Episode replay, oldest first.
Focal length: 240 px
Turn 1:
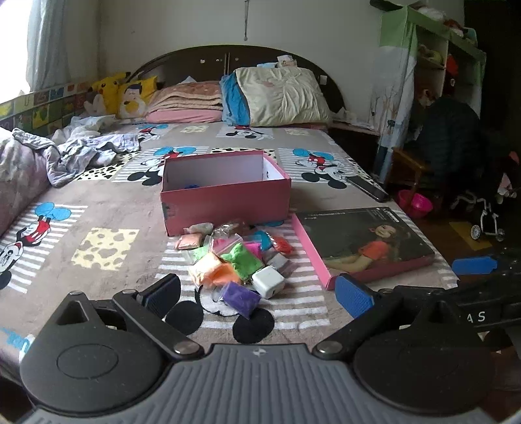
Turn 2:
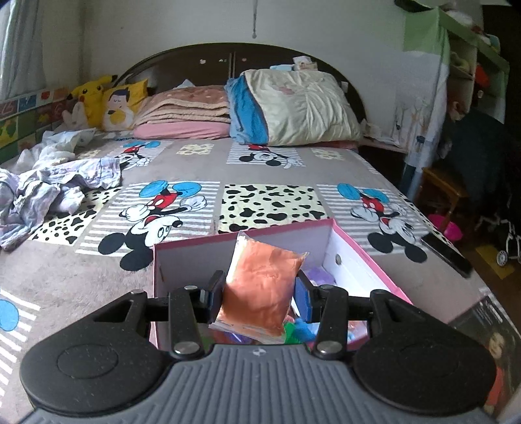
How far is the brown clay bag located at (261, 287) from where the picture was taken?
The range from the camera to the brown clay bag located at (261, 287) is 5.2 in.

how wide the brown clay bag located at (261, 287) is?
The brown clay bag located at (261, 287) is approximately 1.5 in in width.

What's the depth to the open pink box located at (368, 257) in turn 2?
Seen from the camera, the open pink box located at (368, 257) in turn 2 lies at a depth of 12.1 in.

